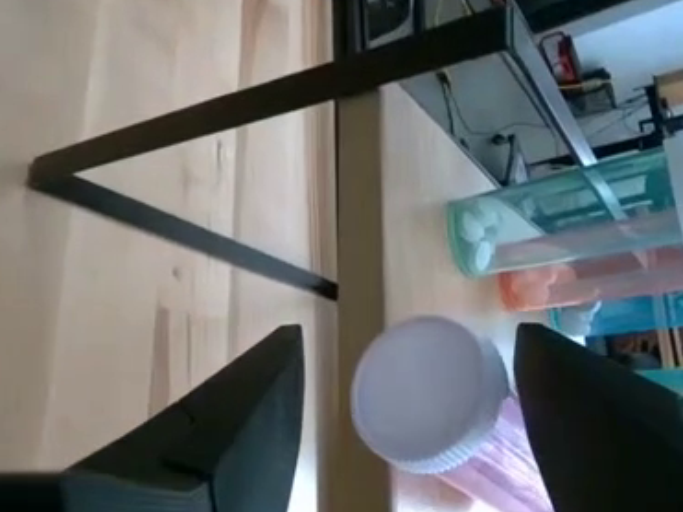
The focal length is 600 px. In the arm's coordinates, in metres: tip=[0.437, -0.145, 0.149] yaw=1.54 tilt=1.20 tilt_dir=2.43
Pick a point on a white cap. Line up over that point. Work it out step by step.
White cap: at (431, 389)
Spot straight below the gripper: (422, 347)
Error right in the picture ~ -0.001 m
Error up in the picture ~ -0.008 m
Picture right, in the arm's axes = (cos(yaw), sin(yaw)) = (cos(1.54), sin(1.54)) = (0.031, 1.000)
Picture up, in the arm's axes = (-sin(yaw), cos(yaw)) = (-1.000, 0.031)
Move = error right * picture right + error up * picture up = -0.001 * (0.031, 1.000) + (-0.008) * (-1.000, 0.031) = (0.008, -0.001) m
New position = tip + move = (0.437, -0.145) + (0.008, -0.001) = (0.445, -0.146) m
Distance to move = sqrt(0.008**2 + (-0.001)**2) = 0.008 m
Lined up to begin with (within 0.02 m)? 0.008 < 0.02, so yes
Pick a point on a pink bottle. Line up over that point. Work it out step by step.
Pink bottle: at (672, 269)
Spot straight below the gripper: (422, 347)
Error right in the picture ~ 0.078 m
Error up in the picture ~ 0.036 m
Picture right, in the arm's axes = (cos(yaw), sin(yaw)) = (cos(1.54), sin(1.54)) = (0.031, 1.000)
Picture up, in the arm's axes = (-sin(yaw), cos(yaw)) = (-1.000, 0.031)
Move = error right * picture right + error up * picture up = 0.078 * (0.031, 1.000) + 0.036 * (-1.000, 0.031) = (-0.034, 0.079) m
New position = tip + move = (0.437, -0.145) + (-0.034, 0.079) = (0.403, -0.066) m
Distance to move = sqrt((-0.034)**2 + 0.079**2) = 0.086 m
Lined up to begin with (within 0.02 m)? 0.086 >= 0.02, so no
